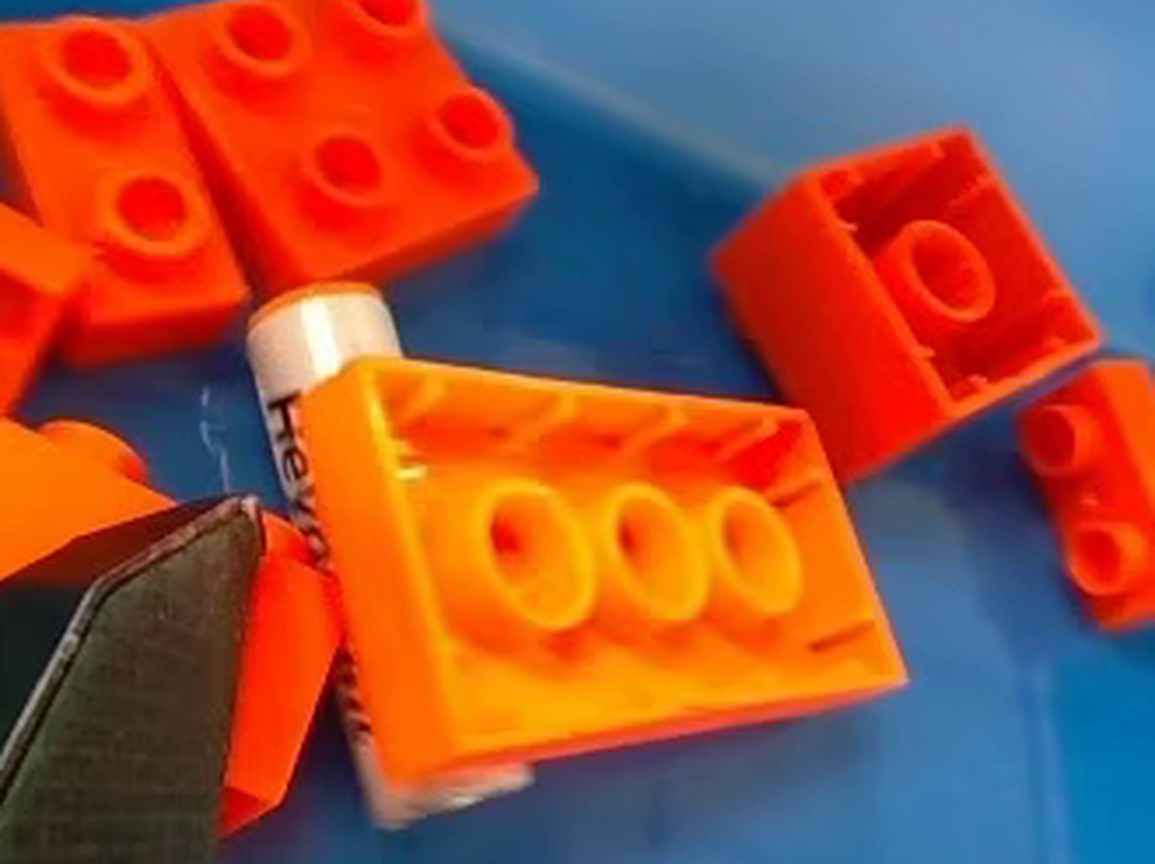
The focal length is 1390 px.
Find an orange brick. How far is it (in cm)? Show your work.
Location: (596, 571)
Endpoints: (566, 384), (639, 740)
Apparent span = sqrt((639 - 566)**2 + (740 - 384)**2) = 363 px
True span ~ 3.1 cm
Depth = focal length * true span / apparent span = 1390 * 3.1 / 363 = 11.9 cm
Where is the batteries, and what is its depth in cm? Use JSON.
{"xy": [327, 337], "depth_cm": 12.5}
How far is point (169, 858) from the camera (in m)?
0.078
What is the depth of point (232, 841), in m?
0.112
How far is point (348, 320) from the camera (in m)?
0.126
